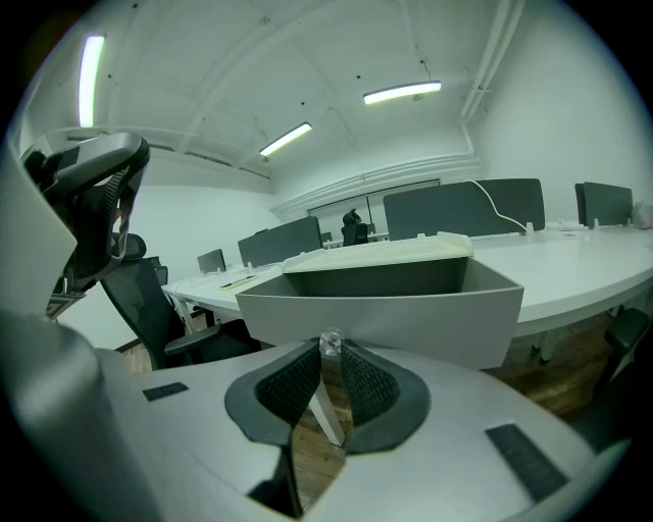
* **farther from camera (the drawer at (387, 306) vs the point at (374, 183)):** point at (374, 183)
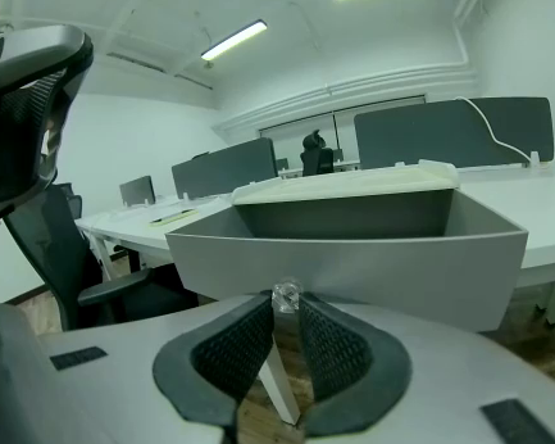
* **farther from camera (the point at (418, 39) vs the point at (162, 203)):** point at (418, 39)
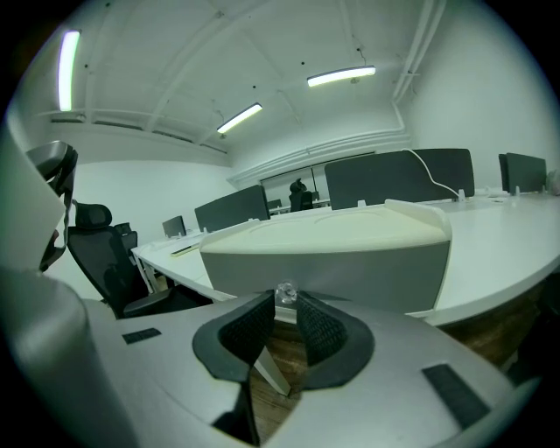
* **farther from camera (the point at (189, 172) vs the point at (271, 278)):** point at (189, 172)
